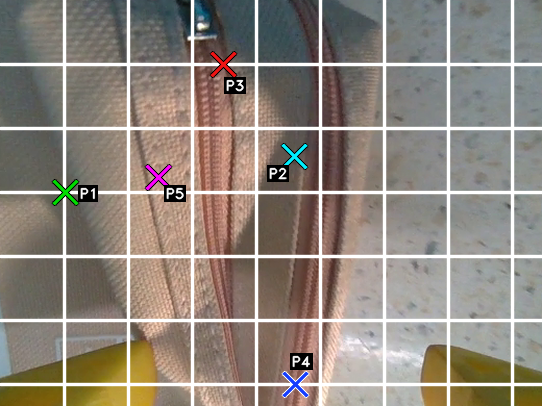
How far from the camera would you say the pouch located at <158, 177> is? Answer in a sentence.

The pouch located at <158, 177> sits 6.8 centimeters from the camera.

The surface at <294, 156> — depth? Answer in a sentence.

The picture puts the surface at <294, 156> at a depth of 7.9 centimeters.

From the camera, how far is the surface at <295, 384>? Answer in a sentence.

The distance between the lens and the surface at <295, 384> is 9.7 centimeters.

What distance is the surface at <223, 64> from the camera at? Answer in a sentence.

The camera's distance to the surface at <223, 64> comes out to 6.7 centimeters.

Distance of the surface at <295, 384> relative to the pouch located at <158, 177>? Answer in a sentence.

The actual distance between the pouch located at <158, 177> and the surface at <295, 384> is close to 6.2 centimeters.

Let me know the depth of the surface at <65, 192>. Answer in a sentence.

Seen from the camera, the surface at <65, 192> lies at a depth of 8.3 centimeters.

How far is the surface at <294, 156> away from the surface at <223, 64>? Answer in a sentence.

The real-world distance between the surface at <294, 156> and the surface at <223, 64> is approximately 2.2 centimeters.

